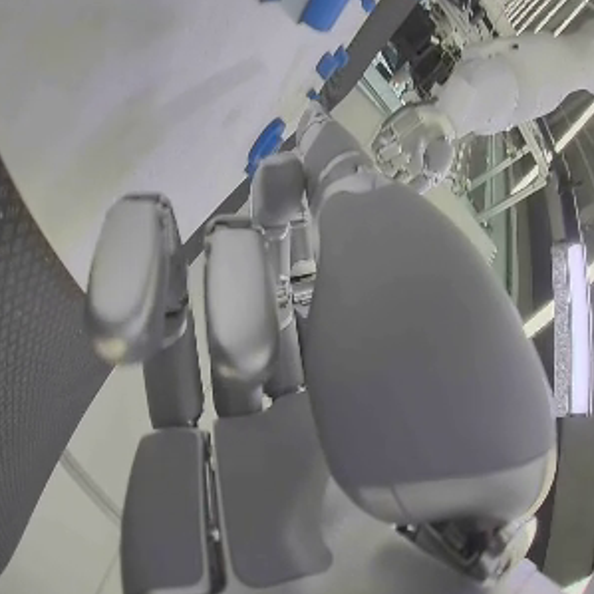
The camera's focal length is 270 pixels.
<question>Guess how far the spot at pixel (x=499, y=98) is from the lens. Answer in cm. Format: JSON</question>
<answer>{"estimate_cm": 25.2}</answer>
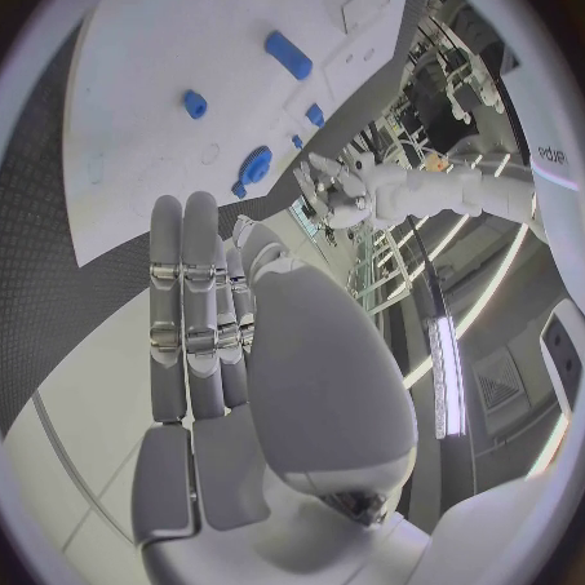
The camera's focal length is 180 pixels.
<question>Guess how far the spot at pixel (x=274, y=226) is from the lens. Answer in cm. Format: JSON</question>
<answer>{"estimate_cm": 104.0}</answer>
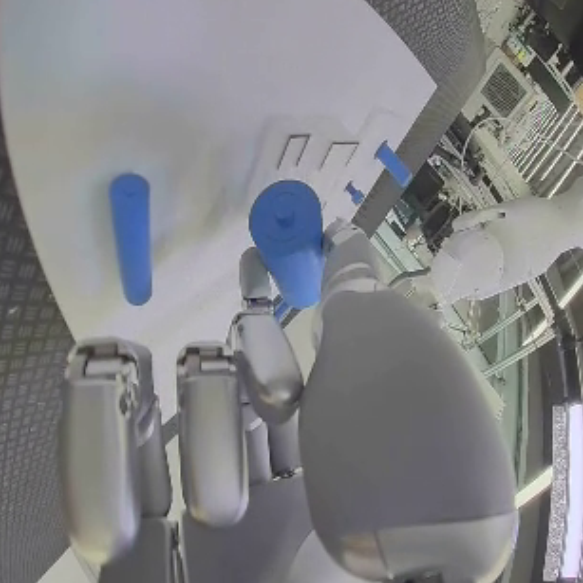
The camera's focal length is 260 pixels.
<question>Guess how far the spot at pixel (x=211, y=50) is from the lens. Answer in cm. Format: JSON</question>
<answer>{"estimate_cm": 7.6}</answer>
